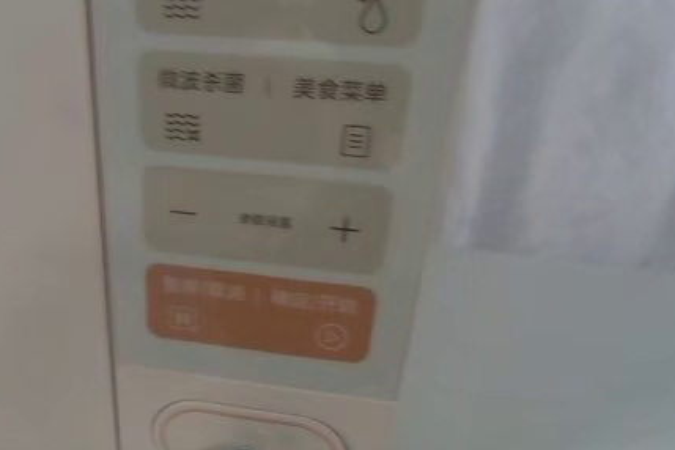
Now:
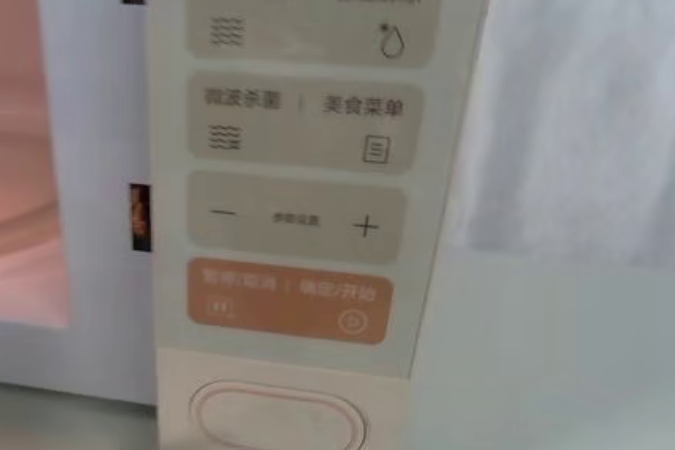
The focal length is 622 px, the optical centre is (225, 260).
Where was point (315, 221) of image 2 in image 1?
[287, 223]
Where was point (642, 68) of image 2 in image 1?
[653, 61]
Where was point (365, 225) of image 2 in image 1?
[344, 228]
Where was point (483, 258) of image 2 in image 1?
[483, 261]
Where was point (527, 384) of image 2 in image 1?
[529, 398]
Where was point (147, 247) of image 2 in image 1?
[103, 251]
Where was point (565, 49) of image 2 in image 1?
[571, 41]
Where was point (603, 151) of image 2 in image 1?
[610, 149]
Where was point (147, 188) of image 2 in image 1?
[99, 184]
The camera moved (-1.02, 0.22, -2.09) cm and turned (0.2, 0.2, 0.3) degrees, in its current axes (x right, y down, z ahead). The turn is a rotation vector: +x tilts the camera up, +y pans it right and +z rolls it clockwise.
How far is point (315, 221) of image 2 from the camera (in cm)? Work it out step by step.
Same point in image 1: (287, 223)
Lens distortion: small
Corrected for the turn = (287, 223) rotated by (-0.2, -0.2, -0.3) degrees = (285, 225)
Shift in x = 285 - 315 = -30 px
Pixels from centre = 285 - 225 = 60 px
Depth = (focal length * move right - pixels from centre * move ahead) / shift = (622 * (-1.02) - 60 * (-2.09)) / (-30) = (-634.44 - (-125.4)) / (-30) = -509.04 / (-30) = 17.0 cm
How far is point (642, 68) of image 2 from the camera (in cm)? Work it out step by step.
Same point in image 1: (653, 61)
Lens distortion: small
Corrected for the turn = (653, 61) rotated by (-0.2, -0.2, -0.3) degrees = (648, 62)
Shift in x = 648 - 642 = 6 px, too small to triangulate
Depth ~ 41.7 cm
